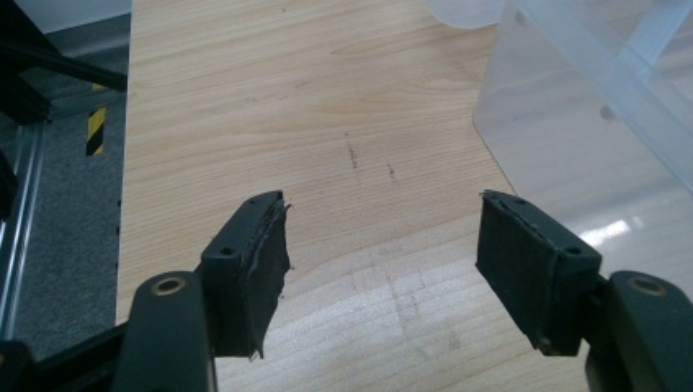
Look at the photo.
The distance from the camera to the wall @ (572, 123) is 0.15 m.
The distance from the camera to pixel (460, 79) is 0.25 m.
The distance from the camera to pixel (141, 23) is 0.32 m.
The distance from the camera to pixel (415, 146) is 0.23 m.
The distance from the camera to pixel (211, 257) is 0.07 m.
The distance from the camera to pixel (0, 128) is 1.11 m.
